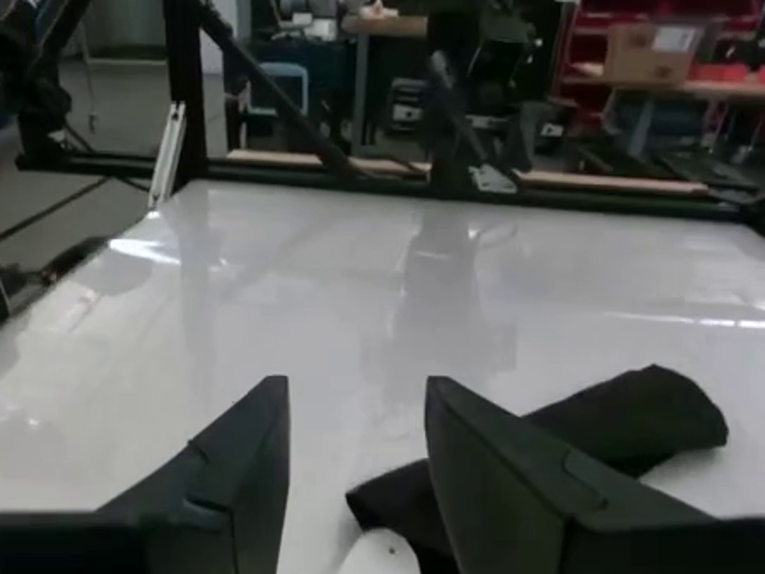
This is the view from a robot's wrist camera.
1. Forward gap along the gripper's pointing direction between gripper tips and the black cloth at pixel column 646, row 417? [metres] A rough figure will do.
0.17 metres or so.
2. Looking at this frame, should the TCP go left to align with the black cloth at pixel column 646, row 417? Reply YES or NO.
NO
